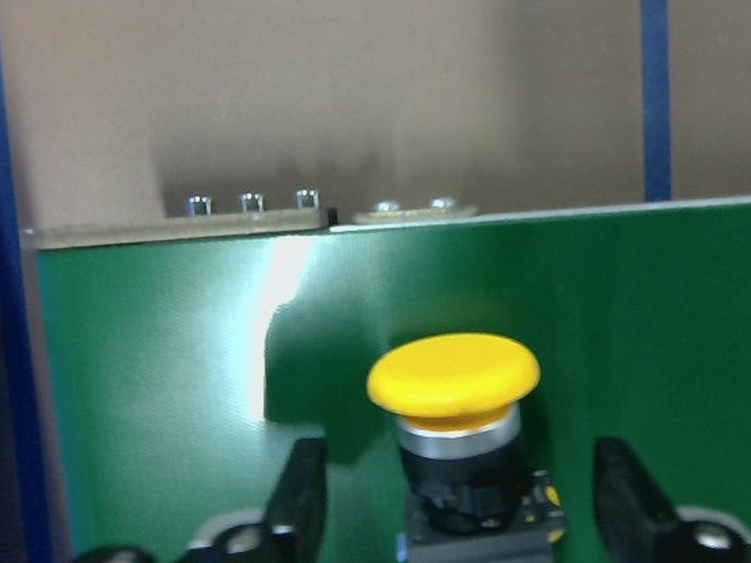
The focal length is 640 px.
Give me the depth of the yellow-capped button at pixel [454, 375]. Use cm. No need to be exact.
15 cm
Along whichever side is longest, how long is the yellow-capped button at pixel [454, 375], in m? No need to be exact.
0.04 m
